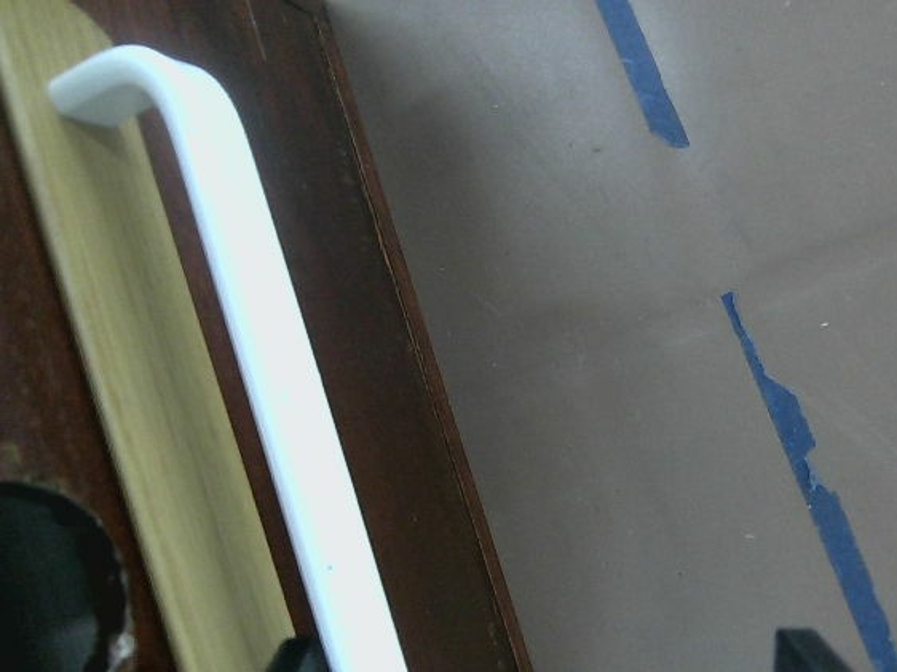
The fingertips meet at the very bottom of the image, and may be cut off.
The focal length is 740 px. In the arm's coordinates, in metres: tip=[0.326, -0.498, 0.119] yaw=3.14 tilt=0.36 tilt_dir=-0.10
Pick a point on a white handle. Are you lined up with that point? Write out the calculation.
White handle: at (128, 79)
Spot straight below the gripper: (636, 513)
Gap right in the picture ≈ -0.061 m
Gap up in the picture ≈ 0.116 m
Picture right, in the arm's axes = (cos(yaw), sin(yaw)) = (cos(3.14), sin(3.14)) = (-1.000, 0.002)
Picture up, in the arm's axes = (-sin(yaw), cos(yaw)) = (-0.002, -1.000)
Move = gap right × picture right + gap up × picture up = -0.061 × (-1.000, 0.002) + 0.116 × (-0.002, -1.000) = (0.061, -0.116) m
New position = tip + move = (0.326, -0.498) + (0.061, -0.116) = (0.387, -0.614) m
Distance to move = √(0.061² + (-0.116)²) = 0.131 m
Lined up (within 0.02 m)? 0.131 ≥ 0.02, so no
